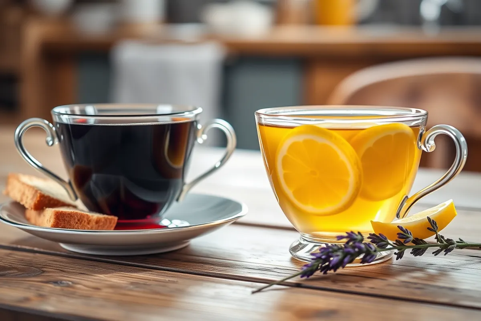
The breadth of the lemon slice at (x=318, y=169) is about 2 inches.
The breadth of the glass teacup at (x=346, y=166) is about 5 inches.
As the crow flies, the dark tea in cup at (x=125, y=156) to the toast slice at (x=70, y=219) is 2 inches.
From the look of it, the lemon slice at (x=318, y=169) is 21 inches from the camera.
